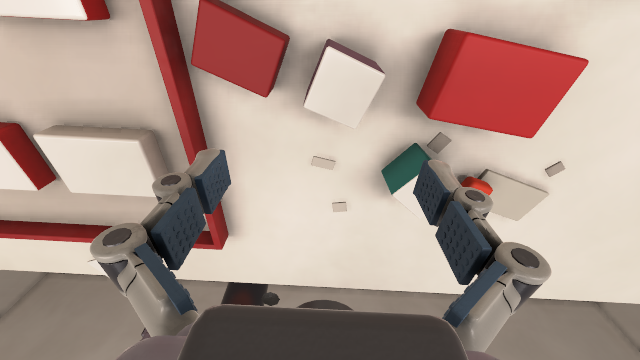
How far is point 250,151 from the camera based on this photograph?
1.123 feet

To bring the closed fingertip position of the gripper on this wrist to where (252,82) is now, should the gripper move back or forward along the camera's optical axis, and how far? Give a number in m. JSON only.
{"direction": "forward", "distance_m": 0.112}

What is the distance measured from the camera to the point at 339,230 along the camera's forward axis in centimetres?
42.7

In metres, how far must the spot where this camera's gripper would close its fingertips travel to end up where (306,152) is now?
0.204

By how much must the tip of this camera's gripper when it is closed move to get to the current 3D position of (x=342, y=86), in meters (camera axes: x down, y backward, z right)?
(-0.082, -0.091, 0.019)

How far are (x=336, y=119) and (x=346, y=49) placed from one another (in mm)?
69

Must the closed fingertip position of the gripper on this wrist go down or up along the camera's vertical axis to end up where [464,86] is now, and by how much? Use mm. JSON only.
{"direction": "up", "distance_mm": 84}

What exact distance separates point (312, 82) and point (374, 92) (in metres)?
0.059

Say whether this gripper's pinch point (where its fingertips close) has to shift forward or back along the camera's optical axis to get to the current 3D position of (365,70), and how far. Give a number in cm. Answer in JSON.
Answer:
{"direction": "forward", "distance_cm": 8.2}

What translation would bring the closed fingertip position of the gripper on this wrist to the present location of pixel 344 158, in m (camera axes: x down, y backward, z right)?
(-0.025, -0.204, 0.032)

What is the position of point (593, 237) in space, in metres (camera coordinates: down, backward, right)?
(0.097, -0.417, 0.461)

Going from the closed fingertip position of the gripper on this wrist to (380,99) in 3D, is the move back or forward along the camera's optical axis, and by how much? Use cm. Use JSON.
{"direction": "forward", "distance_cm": 15.6}

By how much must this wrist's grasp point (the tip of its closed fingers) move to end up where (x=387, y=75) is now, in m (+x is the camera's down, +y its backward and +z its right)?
(-0.113, -0.140, 0.075)

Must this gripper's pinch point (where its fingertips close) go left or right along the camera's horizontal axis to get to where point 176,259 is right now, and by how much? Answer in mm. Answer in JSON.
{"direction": "left", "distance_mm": 57}

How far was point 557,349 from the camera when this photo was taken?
67.99 inches

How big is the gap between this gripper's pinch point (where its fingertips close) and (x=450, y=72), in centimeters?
17.8

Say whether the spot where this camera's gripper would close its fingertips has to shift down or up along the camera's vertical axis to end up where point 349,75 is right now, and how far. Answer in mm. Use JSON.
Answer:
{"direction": "up", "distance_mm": 90}

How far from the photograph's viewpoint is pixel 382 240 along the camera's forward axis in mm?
438

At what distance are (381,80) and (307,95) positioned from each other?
70mm

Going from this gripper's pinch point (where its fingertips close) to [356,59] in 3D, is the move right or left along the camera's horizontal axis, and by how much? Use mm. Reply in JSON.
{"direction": "right", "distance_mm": 31}
